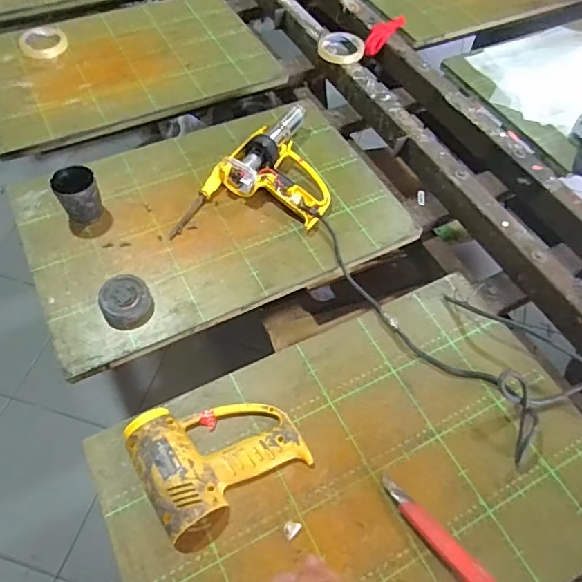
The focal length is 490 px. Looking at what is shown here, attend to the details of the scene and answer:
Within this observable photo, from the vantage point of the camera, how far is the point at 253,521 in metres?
0.568

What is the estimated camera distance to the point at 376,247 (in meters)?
0.804

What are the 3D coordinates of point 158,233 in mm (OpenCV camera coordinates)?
(-218, -95, 803)

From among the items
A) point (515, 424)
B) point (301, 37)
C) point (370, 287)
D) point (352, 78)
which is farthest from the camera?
point (370, 287)

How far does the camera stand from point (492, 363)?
698 millimetres

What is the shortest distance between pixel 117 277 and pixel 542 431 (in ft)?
2.063

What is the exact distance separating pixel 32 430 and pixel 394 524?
133.6 cm

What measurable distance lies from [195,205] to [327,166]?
0.262 metres

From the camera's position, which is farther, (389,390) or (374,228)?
(374,228)

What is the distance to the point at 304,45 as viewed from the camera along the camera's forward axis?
3.706 ft

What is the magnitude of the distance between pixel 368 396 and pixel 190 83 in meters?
0.768

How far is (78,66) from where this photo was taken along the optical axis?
1051 millimetres

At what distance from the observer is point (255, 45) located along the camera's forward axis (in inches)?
44.31

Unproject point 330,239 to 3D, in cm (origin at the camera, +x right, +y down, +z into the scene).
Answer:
(6.4, -8.5, 80.3)

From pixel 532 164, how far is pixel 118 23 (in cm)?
96.9

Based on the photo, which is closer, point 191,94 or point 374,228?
point 374,228

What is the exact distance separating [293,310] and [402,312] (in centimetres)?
78.6

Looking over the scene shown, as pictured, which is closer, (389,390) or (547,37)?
(389,390)

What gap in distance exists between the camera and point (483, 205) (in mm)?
823

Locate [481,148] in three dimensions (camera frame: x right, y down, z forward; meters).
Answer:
(0.373, -0.278, 0.955)

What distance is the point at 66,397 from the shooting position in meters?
1.563

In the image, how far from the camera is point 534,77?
3.601 ft

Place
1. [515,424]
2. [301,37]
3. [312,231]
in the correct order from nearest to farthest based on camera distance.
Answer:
[515,424] < [312,231] < [301,37]
